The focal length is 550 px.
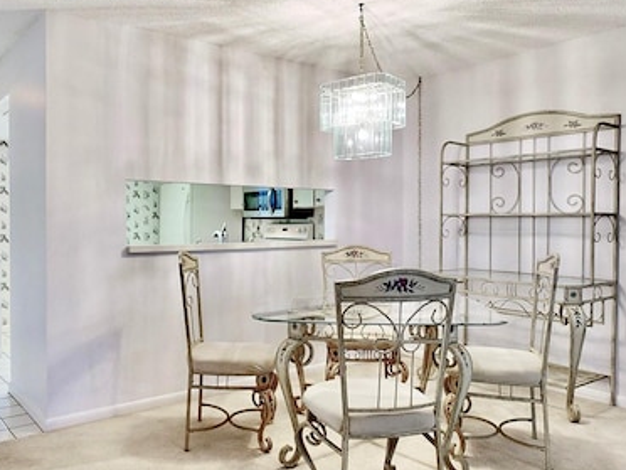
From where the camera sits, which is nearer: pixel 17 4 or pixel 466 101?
pixel 17 4

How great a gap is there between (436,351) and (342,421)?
116cm

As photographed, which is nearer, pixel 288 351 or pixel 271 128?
pixel 288 351

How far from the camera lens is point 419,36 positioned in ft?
12.1

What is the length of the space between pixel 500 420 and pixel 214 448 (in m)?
1.65

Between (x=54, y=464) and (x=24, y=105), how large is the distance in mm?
2093

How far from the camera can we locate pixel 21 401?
3277 millimetres

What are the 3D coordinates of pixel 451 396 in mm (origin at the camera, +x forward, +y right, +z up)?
(2797, 661, -784)

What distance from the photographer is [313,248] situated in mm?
4346

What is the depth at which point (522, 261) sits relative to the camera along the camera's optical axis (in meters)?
4.23

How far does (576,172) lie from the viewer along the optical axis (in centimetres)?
392

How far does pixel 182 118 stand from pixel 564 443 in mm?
2845

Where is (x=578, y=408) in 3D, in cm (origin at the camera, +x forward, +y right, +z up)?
(350, 154, -102)

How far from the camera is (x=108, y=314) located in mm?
3159

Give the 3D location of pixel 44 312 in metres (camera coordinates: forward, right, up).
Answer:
(2.94, -1.51, -0.44)

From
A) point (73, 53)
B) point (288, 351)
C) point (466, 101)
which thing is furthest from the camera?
point (466, 101)

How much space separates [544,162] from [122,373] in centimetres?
319

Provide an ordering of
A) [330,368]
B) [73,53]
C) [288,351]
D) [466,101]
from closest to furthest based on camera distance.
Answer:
[288,351] → [73,53] → [330,368] → [466,101]

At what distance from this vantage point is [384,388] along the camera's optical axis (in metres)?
2.27

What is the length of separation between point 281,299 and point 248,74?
1630 millimetres

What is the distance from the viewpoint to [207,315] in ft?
12.0

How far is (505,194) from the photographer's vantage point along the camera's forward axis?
4320 mm

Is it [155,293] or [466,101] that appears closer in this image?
[155,293]
